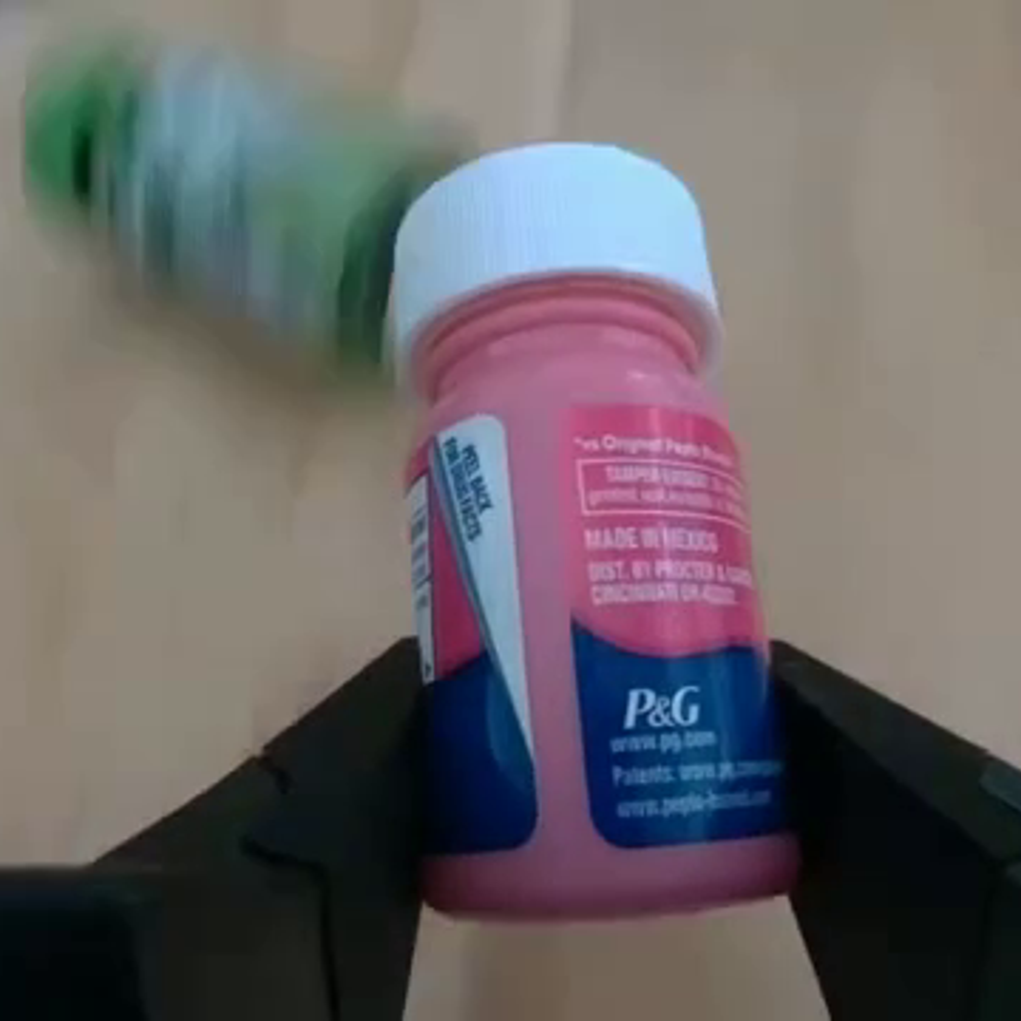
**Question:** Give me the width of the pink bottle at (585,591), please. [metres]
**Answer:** 0.033 m

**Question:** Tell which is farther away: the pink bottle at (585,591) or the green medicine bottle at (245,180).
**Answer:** The green medicine bottle

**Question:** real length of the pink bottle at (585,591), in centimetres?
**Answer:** 7.6 cm

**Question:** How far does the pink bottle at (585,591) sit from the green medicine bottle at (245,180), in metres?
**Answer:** 0.137 m

